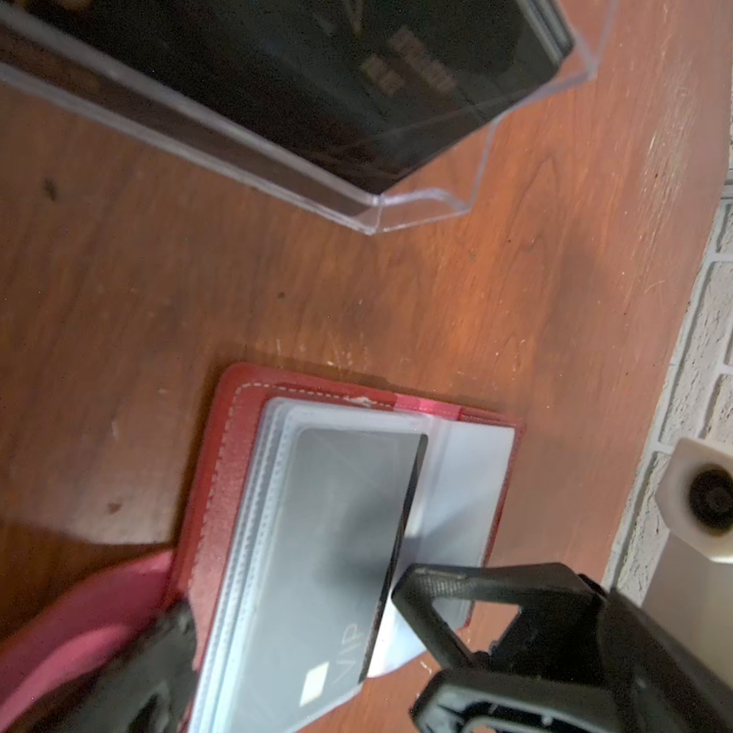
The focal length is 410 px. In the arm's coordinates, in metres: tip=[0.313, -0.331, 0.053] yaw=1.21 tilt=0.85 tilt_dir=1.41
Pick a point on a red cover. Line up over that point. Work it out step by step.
Red cover: at (77, 634)
Where the gripper would land: (311, 555)
Error right in the image: about -0.050 m
Error up in the image: about 0.011 m, ignoring height (the point only appears below the landing spot because of the viewpoint)
Image right, in the arm's axes = (cos(yaw), sin(yaw)) = (cos(1.21), sin(1.21)) = (0.353, 0.936)
Image up, in the arm's axes = (-sin(yaw), cos(yaw)) = (-0.936, 0.353)
Move = error right * image right + error up * image up = -0.050 * (0.353, 0.936) + 0.011 * (-0.936, 0.353) = (-0.028, -0.043) m
Goal = tip + move = (0.313, -0.331) + (-0.028, -0.043) = (0.285, -0.374) m
Length of the move = sqrt((-0.028)^2 + (-0.043)^2) = 0.051 m
Lined up already (within 0.02 m)? 0.051 >= 0.02, so no
